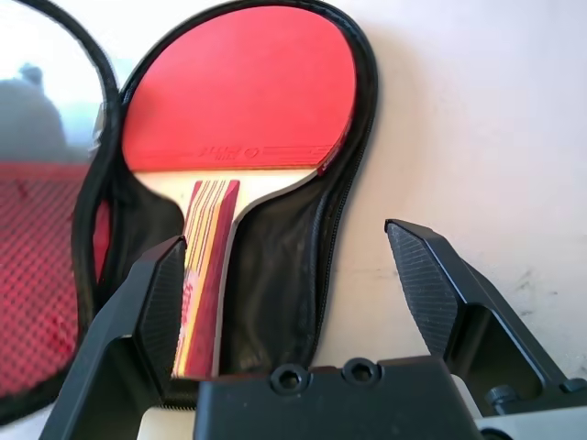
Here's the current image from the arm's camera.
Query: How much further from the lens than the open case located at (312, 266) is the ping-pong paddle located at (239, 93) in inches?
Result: 1.6 inches farther.
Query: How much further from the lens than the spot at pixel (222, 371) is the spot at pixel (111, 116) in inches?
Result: 2.1 inches farther.
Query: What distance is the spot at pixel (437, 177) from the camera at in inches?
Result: I'd say 7.5 inches.
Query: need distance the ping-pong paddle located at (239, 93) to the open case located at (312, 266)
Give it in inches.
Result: 4.6 inches
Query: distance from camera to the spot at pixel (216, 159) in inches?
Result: Looks like 8.2 inches.
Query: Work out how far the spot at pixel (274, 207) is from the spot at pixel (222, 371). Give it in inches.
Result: Roughly 3.4 inches in a straight line.
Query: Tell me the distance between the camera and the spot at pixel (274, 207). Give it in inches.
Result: Estimated at 7.8 inches.
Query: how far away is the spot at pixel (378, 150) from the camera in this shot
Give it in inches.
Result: Its depth is about 8.0 inches.
